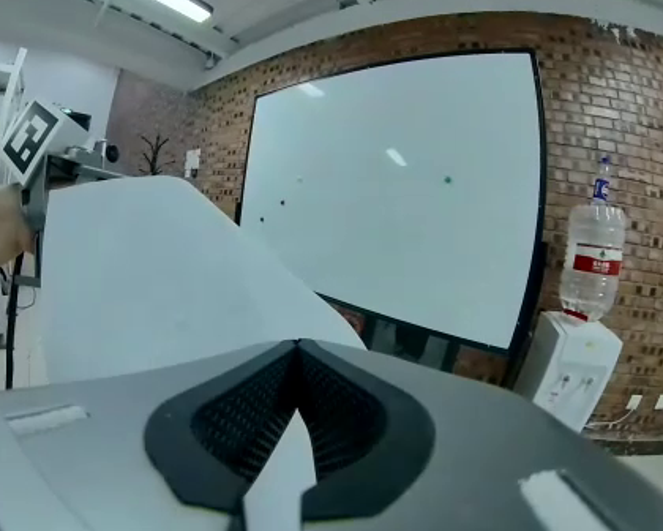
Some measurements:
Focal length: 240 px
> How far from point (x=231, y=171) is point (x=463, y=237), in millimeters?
1738 millimeters.
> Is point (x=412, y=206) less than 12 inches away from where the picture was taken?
Nope.
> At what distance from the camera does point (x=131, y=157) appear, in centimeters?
263.0 centimeters.
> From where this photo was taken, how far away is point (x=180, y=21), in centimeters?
114.2 centimeters.
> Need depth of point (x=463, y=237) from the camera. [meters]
0.615 meters.
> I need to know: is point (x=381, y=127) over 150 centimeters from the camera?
Nope.
